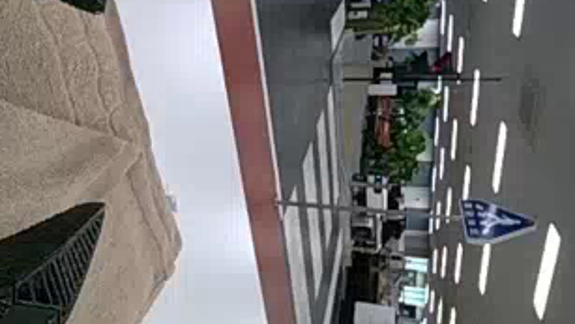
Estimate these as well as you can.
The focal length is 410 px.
<question>Could you tell me how long the blue triangular sign at (495, 225) is in the real world, in metres? A rough figure will do.</question>
<answer>0.5 m.</answer>
<question>Give me the depth of the blue triangular sign at (495, 225). Give it in metres. A rough figure will do.</question>
<answer>3.0 m.</answer>
